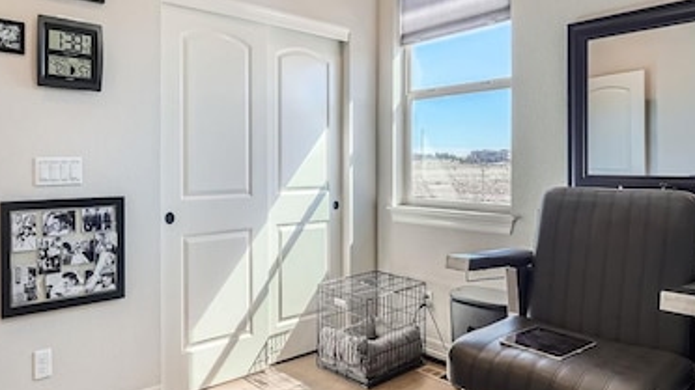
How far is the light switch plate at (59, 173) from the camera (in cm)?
230.1
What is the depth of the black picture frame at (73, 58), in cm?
229.7
